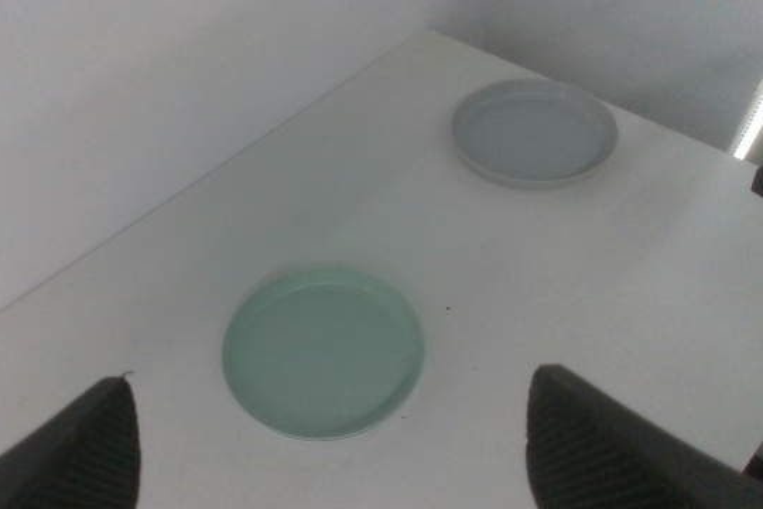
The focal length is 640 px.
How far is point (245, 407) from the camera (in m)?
0.562
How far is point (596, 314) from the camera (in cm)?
59.4
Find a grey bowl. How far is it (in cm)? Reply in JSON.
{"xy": [534, 133], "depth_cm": 74.2}
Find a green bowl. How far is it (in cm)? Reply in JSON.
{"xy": [325, 351], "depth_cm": 60.5}
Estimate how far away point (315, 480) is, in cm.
52.8
